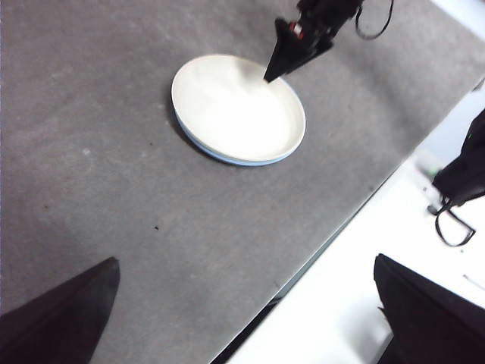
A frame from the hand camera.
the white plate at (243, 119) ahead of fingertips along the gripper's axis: 414 millimetres.
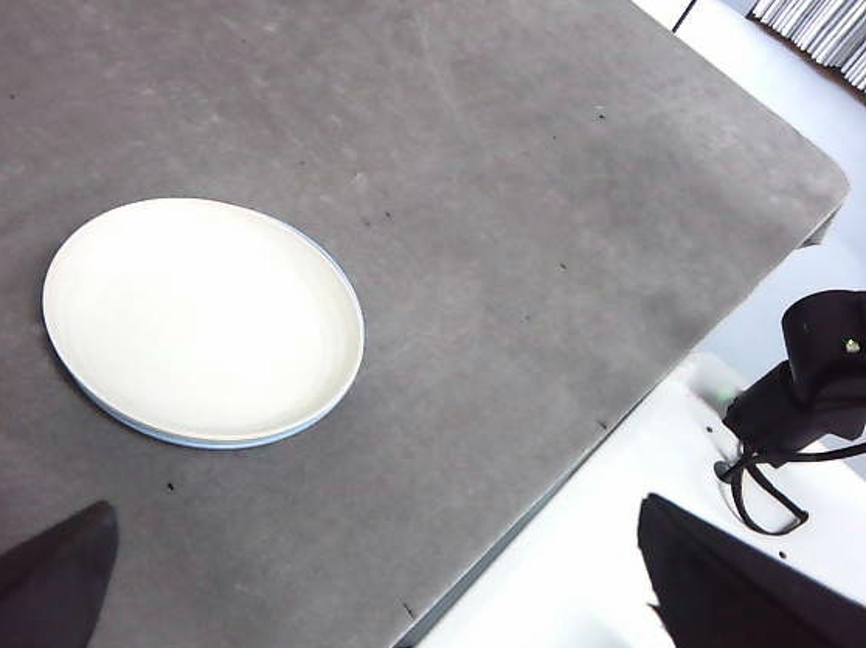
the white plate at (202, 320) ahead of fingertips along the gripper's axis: 356 millimetres.
